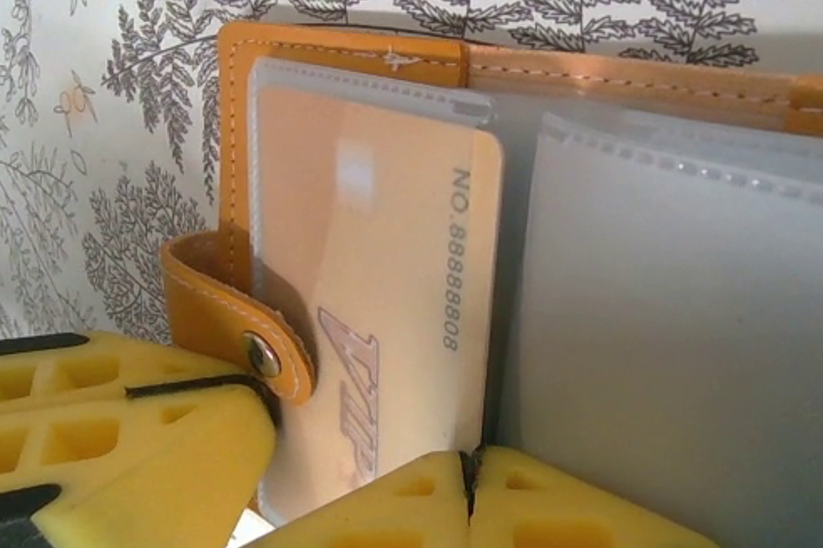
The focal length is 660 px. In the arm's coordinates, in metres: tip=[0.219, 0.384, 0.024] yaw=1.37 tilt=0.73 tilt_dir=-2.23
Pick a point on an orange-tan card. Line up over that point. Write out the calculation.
Orange-tan card: pixel (375, 196)
Going straight down, the gripper lands at: (512, 456)
Error right in the image ~ -0.014 m
Error up in the image ~ 0.042 m
Image right, in the arm's axes = (cos(yaw), sin(yaw)) = (cos(1.37), sin(1.37)) = (0.199, 0.980)
Image up, in the arm's axes = (-sin(yaw), cos(yaw)) = (-0.980, 0.199)
Move = error right * image right + error up * image up = -0.014 * (0.199, 0.980) + 0.042 * (-0.980, 0.199) = (-0.044, -0.005) m
Target = tip + move = (0.219, 0.384) + (-0.044, -0.005) = (0.175, 0.379) m
Length of the move = sqrt((-0.044)**2 + (-0.005)**2) = 0.044 m
Lined up to begin with (within 0.02 m)? 0.044 >= 0.02, so no
